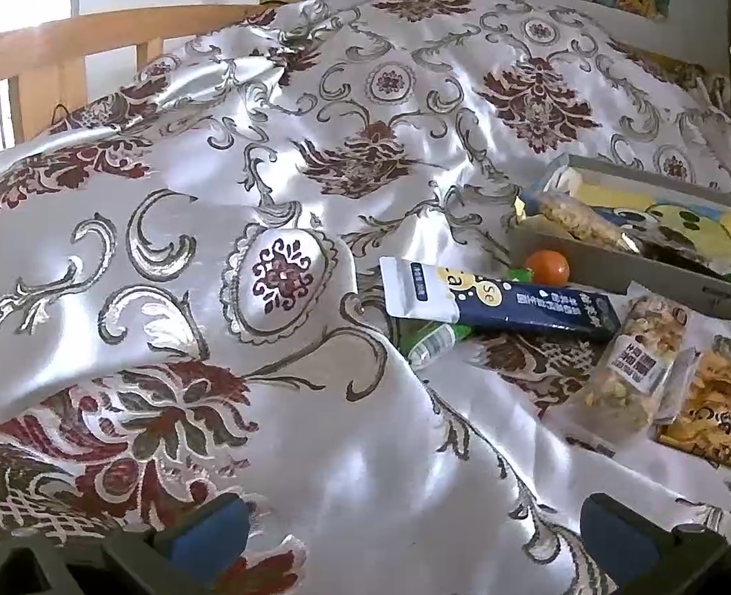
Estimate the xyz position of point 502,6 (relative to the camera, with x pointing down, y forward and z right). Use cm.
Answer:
(-51.0, 76.6, 21.8)

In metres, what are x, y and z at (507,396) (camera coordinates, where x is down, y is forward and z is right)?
(0.050, 0.253, 0.073)

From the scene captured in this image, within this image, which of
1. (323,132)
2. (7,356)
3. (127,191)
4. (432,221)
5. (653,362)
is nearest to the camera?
(7,356)

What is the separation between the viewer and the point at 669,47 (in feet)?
3.204

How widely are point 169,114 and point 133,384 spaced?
39.6cm

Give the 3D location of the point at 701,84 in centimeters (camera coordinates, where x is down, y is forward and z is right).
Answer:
(-46.3, 82.1, 65.5)

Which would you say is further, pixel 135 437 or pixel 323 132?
pixel 323 132

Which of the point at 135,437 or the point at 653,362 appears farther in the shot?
the point at 653,362

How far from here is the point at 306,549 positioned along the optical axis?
0.530 feet

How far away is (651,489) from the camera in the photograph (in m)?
0.192

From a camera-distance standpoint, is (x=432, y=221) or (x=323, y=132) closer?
(x=432, y=221)

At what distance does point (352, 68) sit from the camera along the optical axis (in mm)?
661

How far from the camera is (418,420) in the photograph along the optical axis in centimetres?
19.9

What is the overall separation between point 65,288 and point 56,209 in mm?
54

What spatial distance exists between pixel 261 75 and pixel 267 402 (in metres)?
0.509

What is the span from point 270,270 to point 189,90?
37.4 cm

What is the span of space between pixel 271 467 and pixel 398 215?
261 mm

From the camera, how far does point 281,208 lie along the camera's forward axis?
35.3 cm

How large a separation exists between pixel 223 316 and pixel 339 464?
0.400 ft

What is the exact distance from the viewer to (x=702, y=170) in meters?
0.582

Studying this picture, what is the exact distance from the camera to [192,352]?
260 millimetres

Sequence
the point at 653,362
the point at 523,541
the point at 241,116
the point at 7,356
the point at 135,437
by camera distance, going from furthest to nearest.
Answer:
the point at 241,116 → the point at 653,362 → the point at 7,356 → the point at 135,437 → the point at 523,541

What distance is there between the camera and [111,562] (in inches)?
2.94
